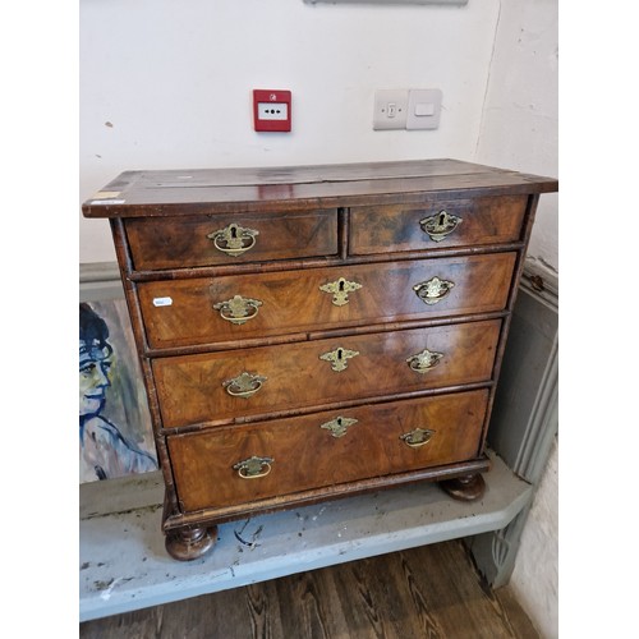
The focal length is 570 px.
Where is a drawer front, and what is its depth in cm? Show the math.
Position in the image: (320, 299)
Endpoints: (143, 315), (511, 276)
Size in pixels = √((511 - 143)² + (315 - 276)²) = 370 px
Physical size ≈ 68.2 cm
Distance from the camera = focal length · physical size / size in pixels = 570 · 68.2 / 370 = 105.1 cm
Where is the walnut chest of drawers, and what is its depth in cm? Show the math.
Position in the image: (317, 329)
Endpoints: (148, 390), (555, 187)
Size in pixels = √((555 - 148)² + (390 - 187)²) = 455 px
Physical size ≈ 86.9 cm
Distance from the camera = focal length · physical size / size in pixels = 570 · 86.9 / 455 = 108.9 cm
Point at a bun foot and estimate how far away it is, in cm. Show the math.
Position in the image: (191, 542)
Endpoints: (166, 548), (216, 536)
Size in pixels = √((216 - 166)² + (548 - 536)²) = 51 px
Physical size ≈ 10.9 cm
Distance from the camera = focal length · physical size / size in pixels = 570 · 10.9 / 51 = 121.8 cm
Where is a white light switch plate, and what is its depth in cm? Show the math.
Position in the image: (423, 109)
Endpoints: (418, 128), (428, 88)
Size in pixels = √((428 - 418)² + (128 - 88)²) = 41 px
Physical size ≈ 10.0 cm
Distance from the camera = focal length · physical size / size in pixels = 570 · 10.0 / 41 = 139.0 cm
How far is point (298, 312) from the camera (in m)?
1.046
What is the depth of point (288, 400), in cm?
112.1
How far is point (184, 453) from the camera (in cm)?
110.9
